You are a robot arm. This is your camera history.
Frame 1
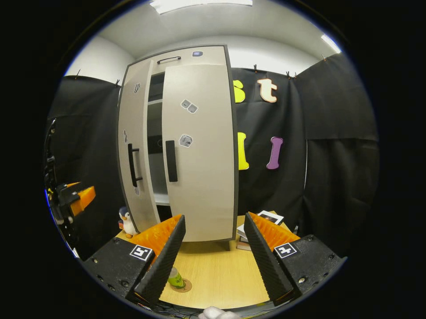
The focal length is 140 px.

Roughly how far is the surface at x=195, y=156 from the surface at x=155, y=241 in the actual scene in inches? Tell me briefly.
Around 15.5 inches.
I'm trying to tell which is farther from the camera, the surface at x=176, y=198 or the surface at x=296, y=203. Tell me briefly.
The surface at x=296, y=203 is the farther one.
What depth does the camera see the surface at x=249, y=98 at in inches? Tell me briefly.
The depth is 38.9 inches.
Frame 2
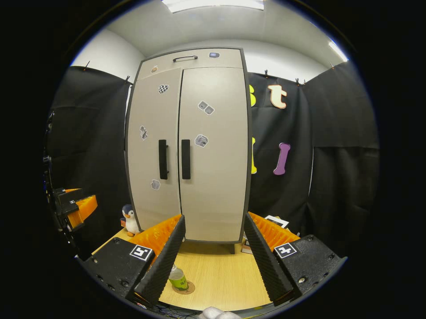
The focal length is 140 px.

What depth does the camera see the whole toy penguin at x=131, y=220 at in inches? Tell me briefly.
22.1 inches, roughly.
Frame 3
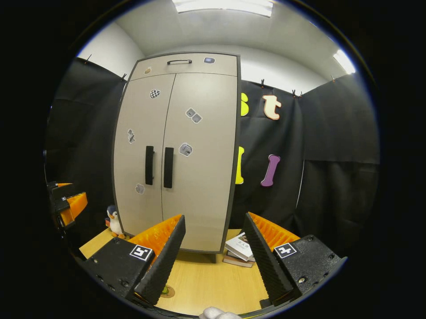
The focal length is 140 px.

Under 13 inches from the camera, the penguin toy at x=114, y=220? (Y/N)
N.
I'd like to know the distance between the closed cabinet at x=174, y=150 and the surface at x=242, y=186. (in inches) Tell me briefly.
Around 29.9 inches, point to point.
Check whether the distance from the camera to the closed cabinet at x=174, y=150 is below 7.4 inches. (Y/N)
N.
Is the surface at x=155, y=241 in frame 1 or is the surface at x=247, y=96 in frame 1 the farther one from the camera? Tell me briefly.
The surface at x=247, y=96 in frame 1 is deeper.
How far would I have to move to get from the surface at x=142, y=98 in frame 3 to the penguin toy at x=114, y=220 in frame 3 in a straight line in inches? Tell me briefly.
28.1 inches
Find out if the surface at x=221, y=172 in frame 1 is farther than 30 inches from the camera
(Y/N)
N.
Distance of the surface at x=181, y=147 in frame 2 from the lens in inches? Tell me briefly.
I'd say 17.8 inches.
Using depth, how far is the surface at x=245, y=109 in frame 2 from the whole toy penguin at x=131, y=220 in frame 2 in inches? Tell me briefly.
They're about 32.6 inches apart.
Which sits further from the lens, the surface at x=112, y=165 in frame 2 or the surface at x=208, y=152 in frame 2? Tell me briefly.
The farther one is the surface at x=112, y=165 in frame 2.
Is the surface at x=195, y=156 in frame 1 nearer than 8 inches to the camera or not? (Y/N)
N.
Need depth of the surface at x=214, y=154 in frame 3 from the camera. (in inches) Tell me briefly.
That's 17.6 inches.
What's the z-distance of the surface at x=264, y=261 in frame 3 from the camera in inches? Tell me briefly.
Maybe 2.5 inches.
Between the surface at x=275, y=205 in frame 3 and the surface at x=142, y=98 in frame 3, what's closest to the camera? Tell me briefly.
The surface at x=142, y=98 in frame 3 is closer to the camera.
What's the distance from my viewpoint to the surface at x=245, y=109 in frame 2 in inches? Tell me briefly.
I'd estimate 17.7 inches.
